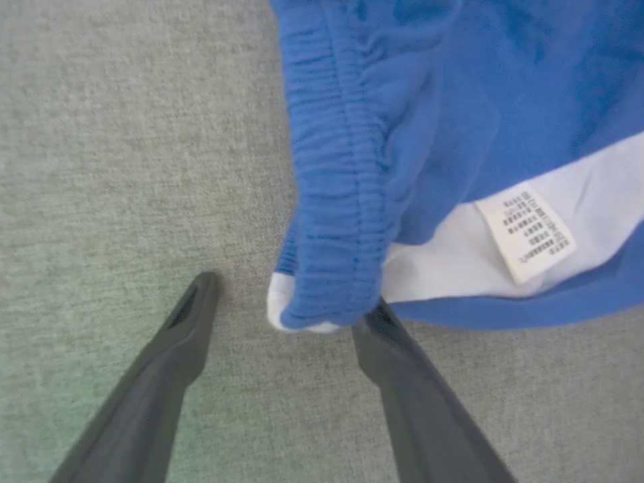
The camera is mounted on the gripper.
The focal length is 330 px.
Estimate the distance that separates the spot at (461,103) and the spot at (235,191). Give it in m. The distance is about 0.071 m.
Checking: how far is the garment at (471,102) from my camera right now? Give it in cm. It's 9.9 cm away.
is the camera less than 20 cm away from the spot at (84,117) Yes.
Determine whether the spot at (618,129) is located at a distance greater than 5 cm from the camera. Yes.
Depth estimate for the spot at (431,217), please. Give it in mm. Close to 94 mm.
